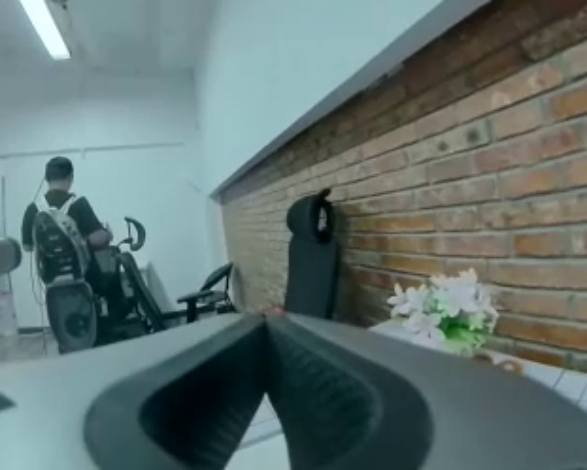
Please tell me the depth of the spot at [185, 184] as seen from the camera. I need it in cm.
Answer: approx. 324.9 cm
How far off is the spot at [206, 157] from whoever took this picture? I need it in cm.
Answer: approx. 296.7 cm
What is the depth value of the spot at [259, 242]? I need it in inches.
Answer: approx. 82.8 in
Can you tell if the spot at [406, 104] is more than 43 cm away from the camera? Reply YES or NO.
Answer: YES
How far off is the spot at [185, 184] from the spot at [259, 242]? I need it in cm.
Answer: approx. 169.3 cm
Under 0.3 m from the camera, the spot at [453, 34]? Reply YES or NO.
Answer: NO
